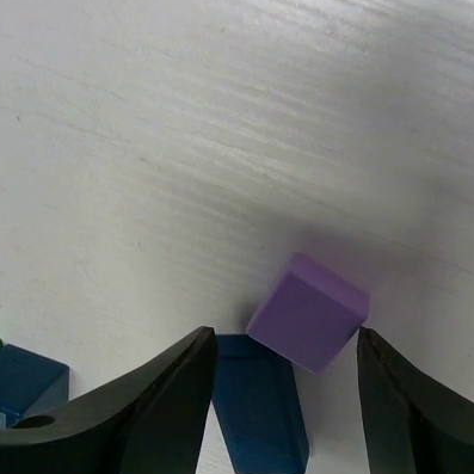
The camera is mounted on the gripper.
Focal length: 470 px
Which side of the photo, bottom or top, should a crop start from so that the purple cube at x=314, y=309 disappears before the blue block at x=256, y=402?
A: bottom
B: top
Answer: B
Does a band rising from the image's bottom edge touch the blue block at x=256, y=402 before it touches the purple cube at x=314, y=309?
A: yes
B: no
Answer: A
